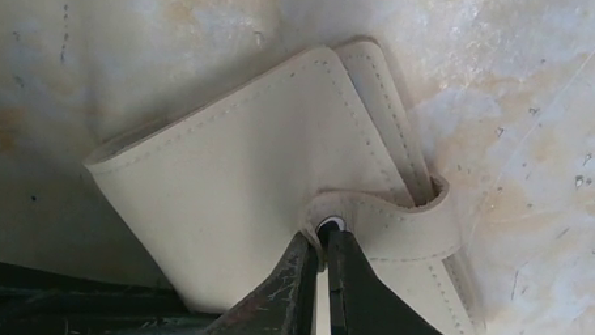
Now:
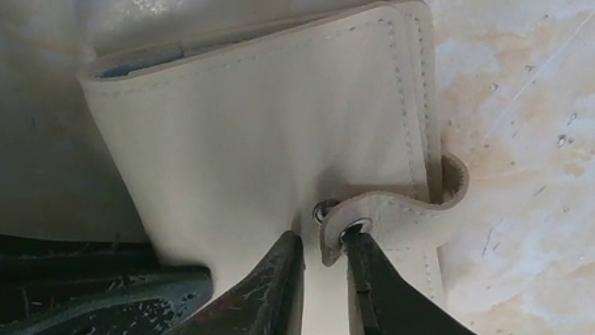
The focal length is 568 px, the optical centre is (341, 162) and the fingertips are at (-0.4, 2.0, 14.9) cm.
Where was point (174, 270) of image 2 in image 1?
[203, 316]
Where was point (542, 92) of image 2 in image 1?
[550, 133]
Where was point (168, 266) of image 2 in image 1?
[197, 312]
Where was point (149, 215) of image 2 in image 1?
[170, 268]
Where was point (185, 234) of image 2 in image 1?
[205, 282]
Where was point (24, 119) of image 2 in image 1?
[73, 176]
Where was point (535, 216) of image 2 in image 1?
[562, 259]
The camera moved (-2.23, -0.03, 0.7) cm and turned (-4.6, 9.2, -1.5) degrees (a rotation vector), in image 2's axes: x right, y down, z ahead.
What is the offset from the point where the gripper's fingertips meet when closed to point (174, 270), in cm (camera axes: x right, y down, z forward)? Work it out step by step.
Same point in image 1: (203, 316)
Lens distortion: small
With the camera's turn undone = (203, 316) rotated by (4.6, -9.2, 1.5) degrees = (102, 270)
Shift in x = 102 - 174 = -72 px
Pixels from centre = 102 - 341 = -239 px
Depth = (focal length × move right - pixels from centre × move ahead) / shift = (568 × (-2.23) - (-239) × 0.7) / (-72) = (-1266.64 - (-167.3)) / (-72) = -1099.34 / (-72) = 15.3 cm
Right of the camera = (x - centre x) × depth / focal length = (174 - 341) × 15.3 / 568 = -4.5 cm
Down from the camera = (y - centre y) × depth / focal length = (270 - 162) × 15.3 / 568 = 2.9 cm
From the fingertips = (right, down, depth) - fingertips = (-4.5, 2.9, 15.3) - (-0.4, 2.0, 14.9) = (-4.1, 0.9, 0.4) cm
Would closing now pinch that exact spot? maybe
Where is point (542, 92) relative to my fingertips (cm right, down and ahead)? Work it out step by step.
Same point in image 1: (550, 133)
Lens distortion: small
With the camera's turn undone = (550, 133) rotated by (4.6, -9.2, 1.5) degrees = (454, 93)
Shift in x = 454 - 542 = -88 px
Pixels from centre = 454 - 341 = 113 px
Depth = (focal length × move right - pixels from centre × move ahead) / shift = (568 × (-2.23) - 113 × 0.7) / (-88) = (-1266.64 - 79.1) / (-88) = -1345.74 / (-88) = 15.3 cm
Right of the camera = (x - centre x) × depth / focal length = (542 - 341) × 15.3 / 568 = 5.4 cm
Down from the camera = (y - centre y) × depth / focal length = (92 - 162) × 15.3 / 568 = -1.9 cm
From the fingertips = (right, down, depth) - fingertips = (5.4, -1.9, 15.3) - (-0.4, 2.0, 14.9) = (5.8, -3.9, 0.4) cm
Would closing now pinch that exact spot? no
